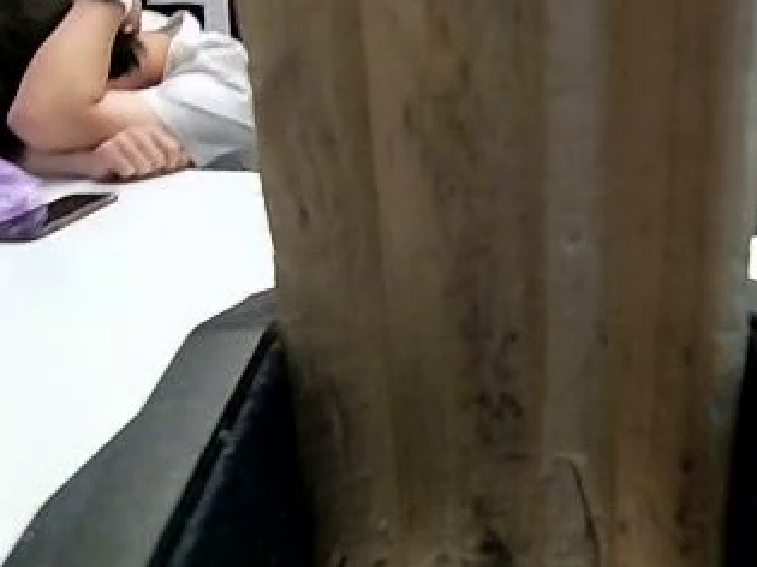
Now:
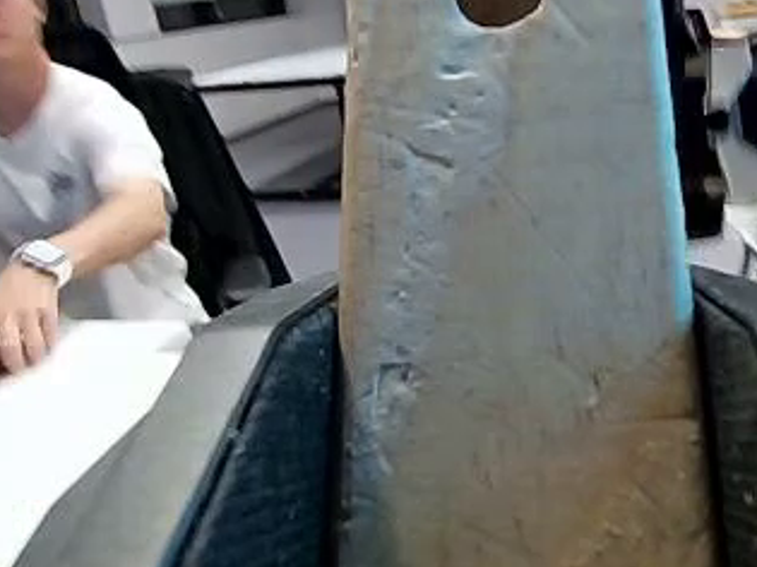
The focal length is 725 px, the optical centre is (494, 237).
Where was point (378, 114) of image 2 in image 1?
moved
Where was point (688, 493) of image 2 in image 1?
moved
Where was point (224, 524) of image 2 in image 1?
on the gripper
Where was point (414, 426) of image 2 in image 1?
moved
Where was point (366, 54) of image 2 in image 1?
moved
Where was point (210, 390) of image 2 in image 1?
on the gripper
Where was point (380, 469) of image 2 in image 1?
moved
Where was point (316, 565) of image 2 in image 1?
on the gripper
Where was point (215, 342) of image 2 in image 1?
on the gripper
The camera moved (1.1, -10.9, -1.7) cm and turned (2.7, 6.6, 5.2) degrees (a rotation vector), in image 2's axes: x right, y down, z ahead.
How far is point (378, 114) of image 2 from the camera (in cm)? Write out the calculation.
In image 1: it moved, so can't triangulate
Estimated depth ≈ 8.5 cm
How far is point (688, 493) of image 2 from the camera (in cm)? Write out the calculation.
In image 1: it moved, so can't triangulate
Estimated depth ≈ 7.5 cm
